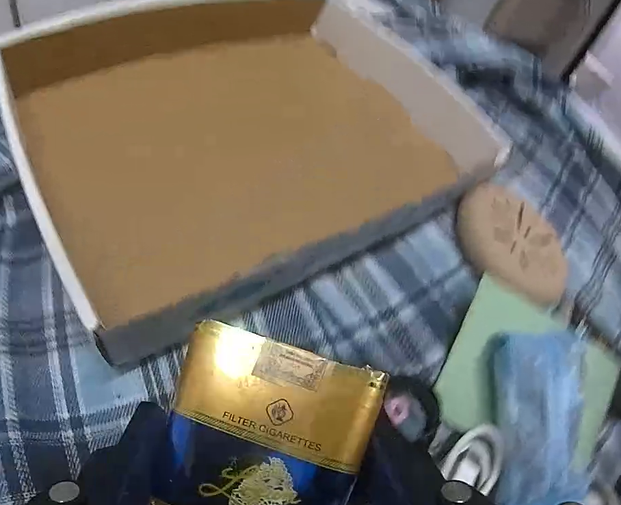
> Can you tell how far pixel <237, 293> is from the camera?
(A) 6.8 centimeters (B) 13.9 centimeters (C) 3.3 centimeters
(B)
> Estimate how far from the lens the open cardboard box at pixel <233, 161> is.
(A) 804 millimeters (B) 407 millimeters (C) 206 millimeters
(C)
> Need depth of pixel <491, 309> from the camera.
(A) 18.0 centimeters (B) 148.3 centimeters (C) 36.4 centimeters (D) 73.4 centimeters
(A)
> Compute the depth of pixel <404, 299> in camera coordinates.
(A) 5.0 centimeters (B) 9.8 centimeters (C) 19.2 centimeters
(C)
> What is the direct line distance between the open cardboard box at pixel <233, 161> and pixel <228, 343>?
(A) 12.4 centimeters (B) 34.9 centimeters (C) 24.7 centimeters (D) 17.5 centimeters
(A)
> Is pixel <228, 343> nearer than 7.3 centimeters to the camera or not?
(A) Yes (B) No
(B)
